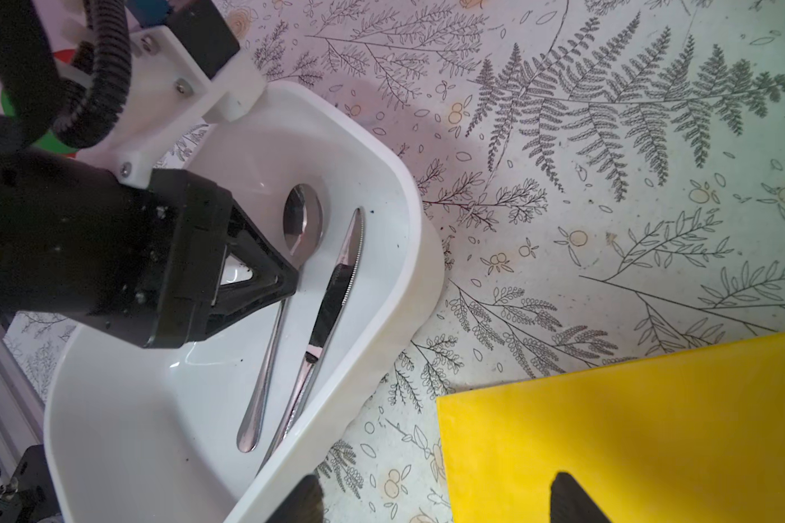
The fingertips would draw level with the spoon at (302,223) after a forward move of 17.8 cm.
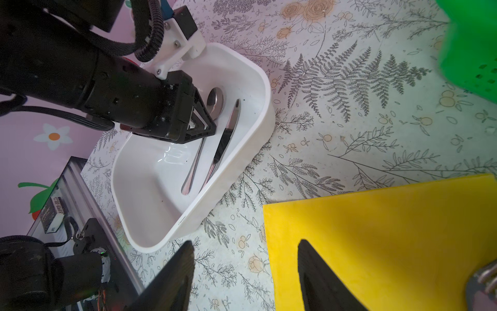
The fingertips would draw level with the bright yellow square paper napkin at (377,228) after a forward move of 5.2 cm.
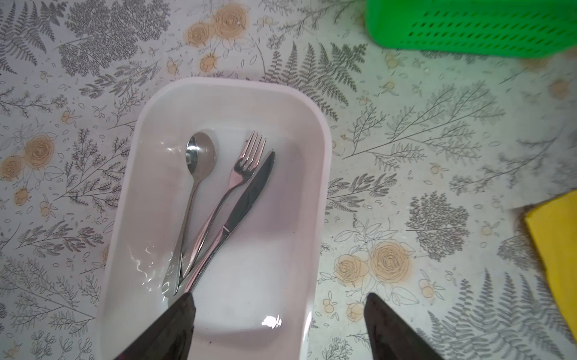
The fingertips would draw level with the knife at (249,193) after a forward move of 13.3 cm.
